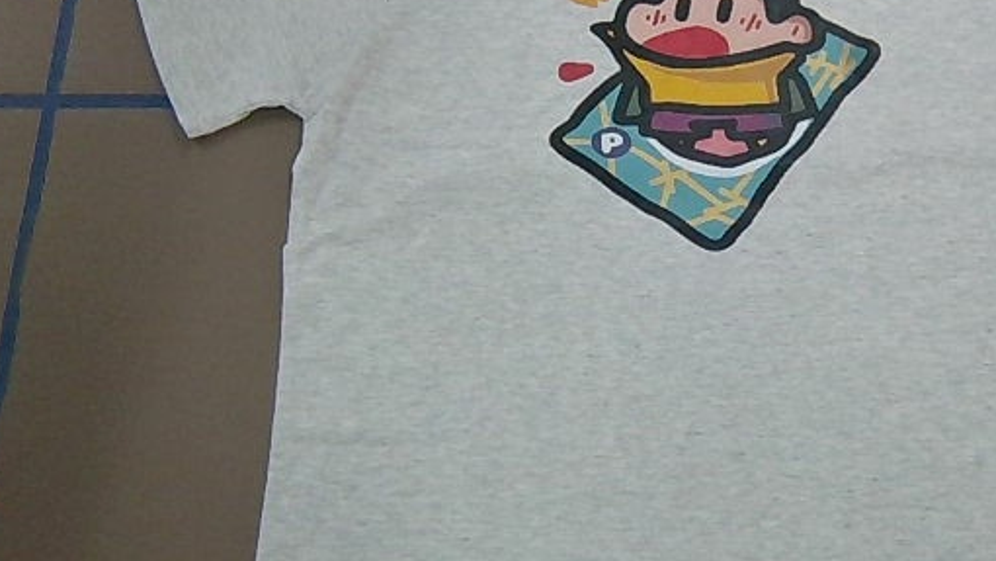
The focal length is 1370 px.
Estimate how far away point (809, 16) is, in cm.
92.2
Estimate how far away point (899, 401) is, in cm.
82.5
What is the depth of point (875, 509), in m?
0.802
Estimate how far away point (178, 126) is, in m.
0.888
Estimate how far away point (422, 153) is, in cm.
88.2
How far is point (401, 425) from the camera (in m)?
0.818
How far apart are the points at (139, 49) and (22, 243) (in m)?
0.147
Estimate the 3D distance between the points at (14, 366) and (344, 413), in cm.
20.3
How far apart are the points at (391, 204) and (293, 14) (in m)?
0.154
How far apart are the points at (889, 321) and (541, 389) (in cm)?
21.8
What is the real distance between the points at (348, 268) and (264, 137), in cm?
11.3
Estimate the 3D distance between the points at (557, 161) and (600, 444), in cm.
18.5
